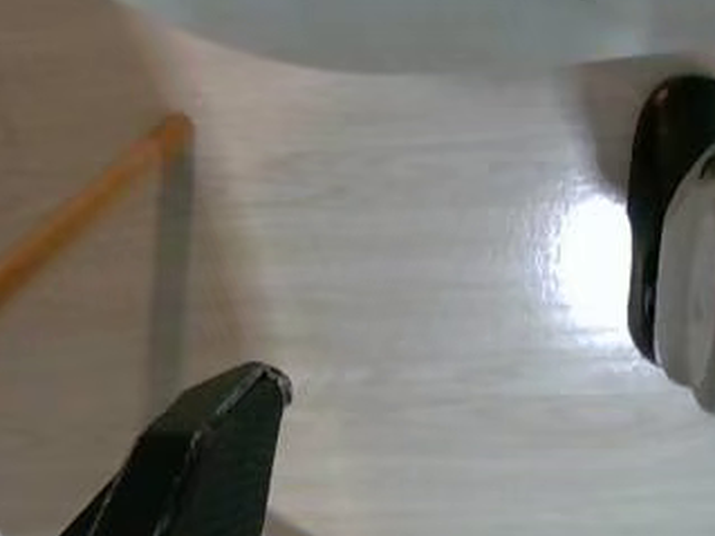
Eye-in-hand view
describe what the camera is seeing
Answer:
A pale wood-grain surface with an orange-brown rod on the left, a dark gripper finger at the bottom left, a black and grey object on the right and a blurry pale shape along the top.
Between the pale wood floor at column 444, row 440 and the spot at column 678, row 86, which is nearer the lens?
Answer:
spot at column 678, row 86
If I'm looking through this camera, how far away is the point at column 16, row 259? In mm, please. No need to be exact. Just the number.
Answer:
550
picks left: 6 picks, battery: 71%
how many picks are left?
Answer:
There are 6 picks left.
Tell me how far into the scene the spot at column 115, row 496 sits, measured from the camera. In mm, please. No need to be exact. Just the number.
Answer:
81
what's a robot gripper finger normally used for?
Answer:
Gripping and holding objects
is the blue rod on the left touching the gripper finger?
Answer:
The rod is orange-brown, not blue, and no, it isn't touching
